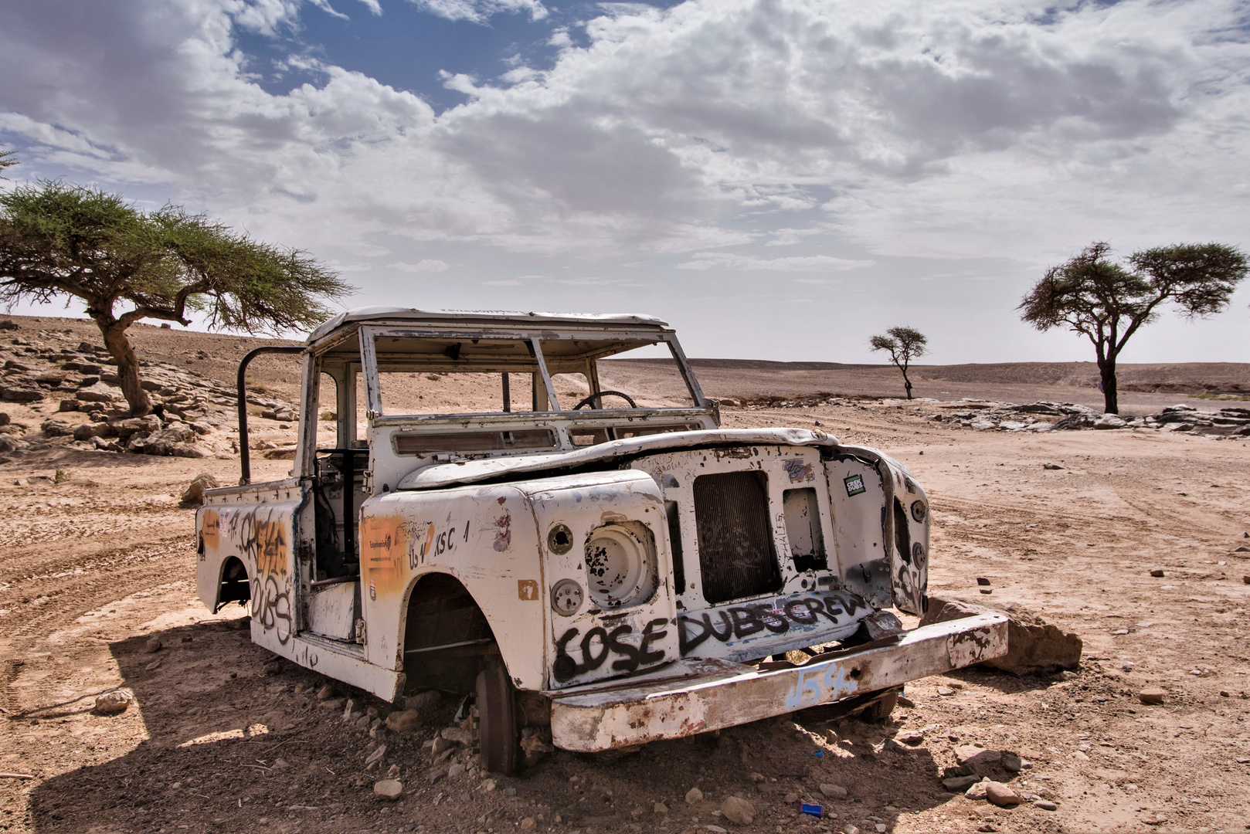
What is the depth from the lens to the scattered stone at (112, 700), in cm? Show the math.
Edge pixels: (94, 707), (134, 698)
True size across the line of sight ≈ 21.2 cm
Size in the image = √((134 - 94)² + (707 - 698)²) = 41 px
Focal length ≈ 800 px
Distance = focal length × true size / size in the image = 800 × 21.2 / 41 = 413.7 cm
